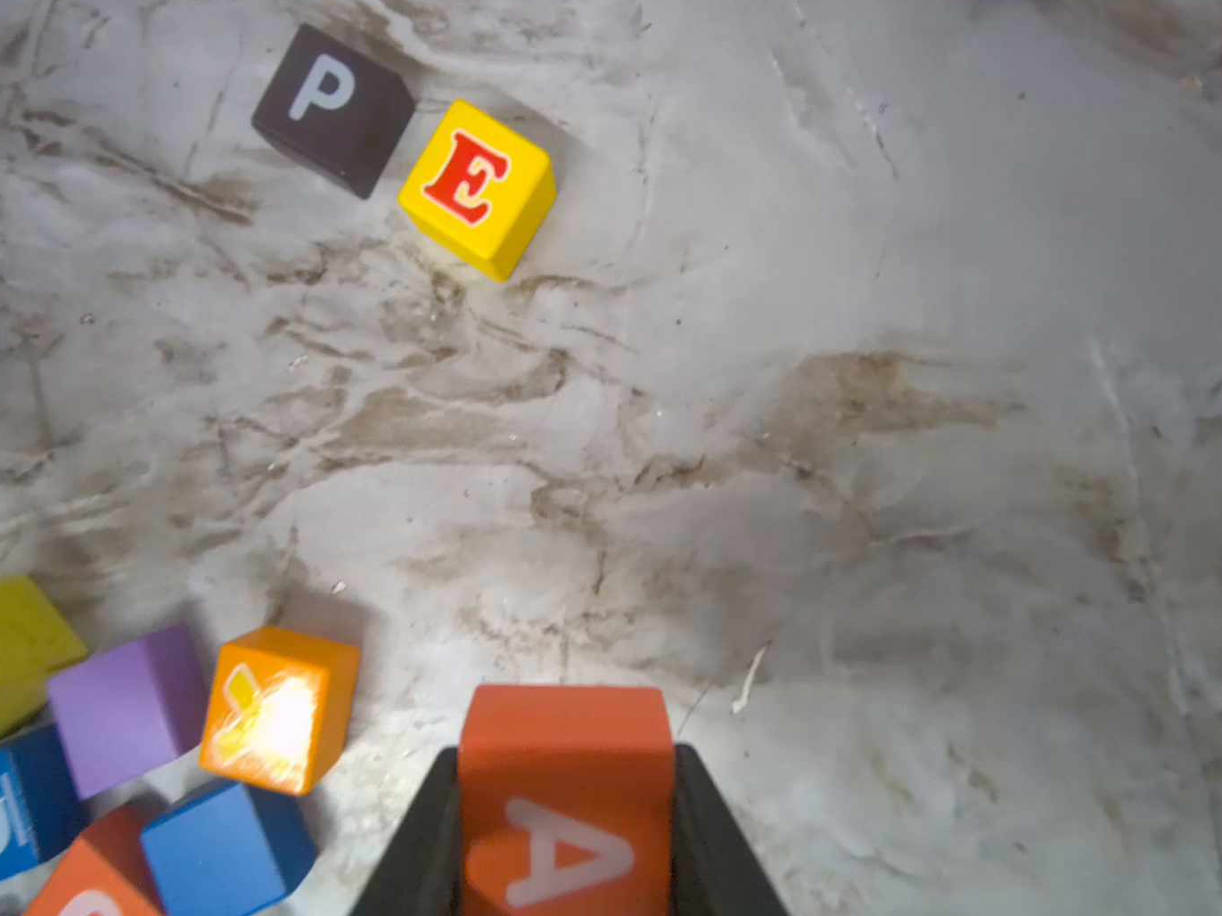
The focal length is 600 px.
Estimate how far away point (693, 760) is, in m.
0.09
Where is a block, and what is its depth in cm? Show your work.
Position in the image: (564, 764)
Endpoints: (462, 807), (671, 814)
Size in the image = √((671 - 462)² + (814 - 807)²) = 209 px
Actual size ≈ 2.8 cm
Depth = focal length × actual size / size in the image = 600 × 2.8 / 209 = 8.0 cm
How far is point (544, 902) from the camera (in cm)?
8.3
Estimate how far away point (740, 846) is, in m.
0.07
